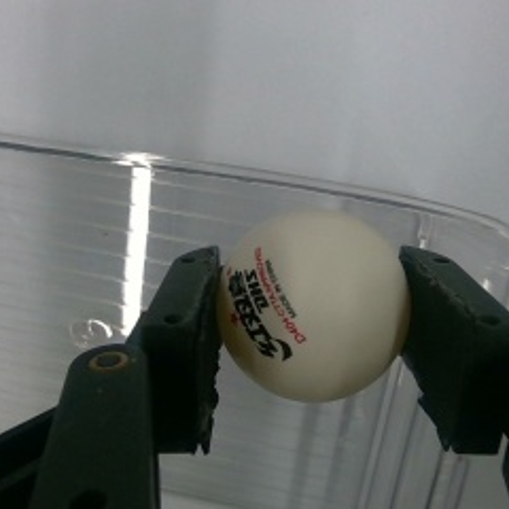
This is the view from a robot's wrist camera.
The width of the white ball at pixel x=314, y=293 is 0.03 meters.
